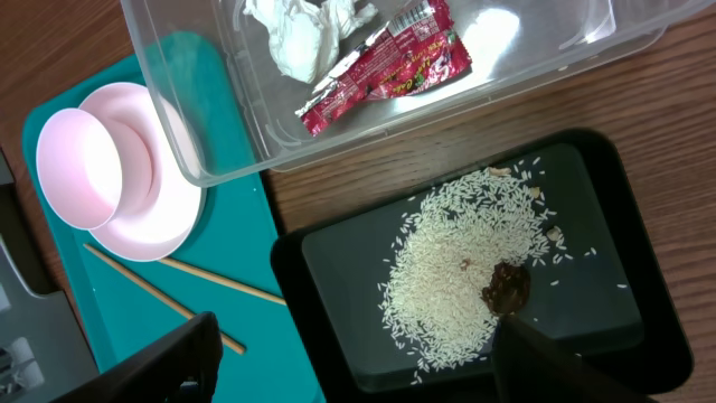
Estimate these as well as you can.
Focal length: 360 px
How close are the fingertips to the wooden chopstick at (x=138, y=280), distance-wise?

41.3 centimetres

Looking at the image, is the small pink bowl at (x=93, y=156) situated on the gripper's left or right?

Left

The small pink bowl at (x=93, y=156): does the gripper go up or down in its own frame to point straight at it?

Down

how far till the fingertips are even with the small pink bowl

31.2 centimetres

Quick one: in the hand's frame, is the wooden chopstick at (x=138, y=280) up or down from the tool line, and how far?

18.7 centimetres down

